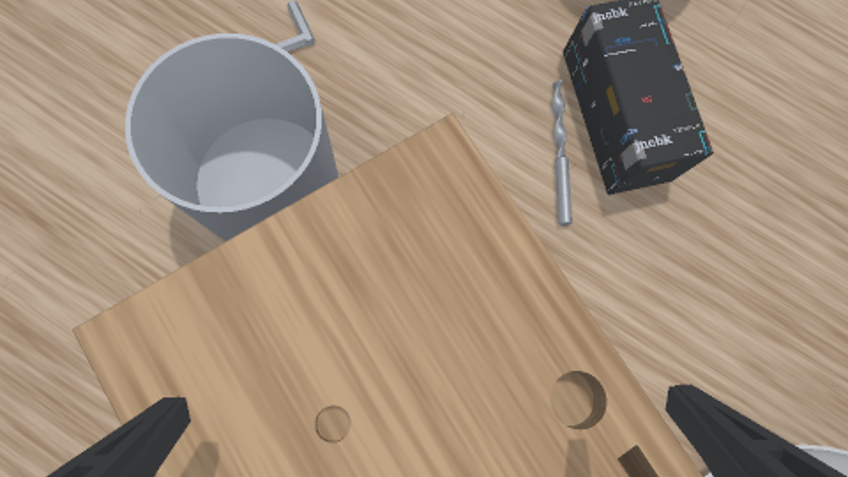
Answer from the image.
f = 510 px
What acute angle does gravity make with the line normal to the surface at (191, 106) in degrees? about 90°
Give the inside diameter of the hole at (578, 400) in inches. about 0.6 in
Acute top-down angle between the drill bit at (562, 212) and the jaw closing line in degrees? about 88°
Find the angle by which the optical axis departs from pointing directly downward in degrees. about 15°
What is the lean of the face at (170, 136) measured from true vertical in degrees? about 0°
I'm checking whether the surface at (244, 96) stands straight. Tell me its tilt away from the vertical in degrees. about 1°
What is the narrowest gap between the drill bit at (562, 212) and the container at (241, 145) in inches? about 3.8 in
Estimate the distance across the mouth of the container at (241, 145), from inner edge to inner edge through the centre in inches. about 2.3 in
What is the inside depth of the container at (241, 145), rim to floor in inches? about 2.2 in
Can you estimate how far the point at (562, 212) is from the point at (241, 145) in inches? about 5.7 in
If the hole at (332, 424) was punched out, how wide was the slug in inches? about 0.4 in
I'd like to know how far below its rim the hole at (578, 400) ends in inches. about 0.4 in
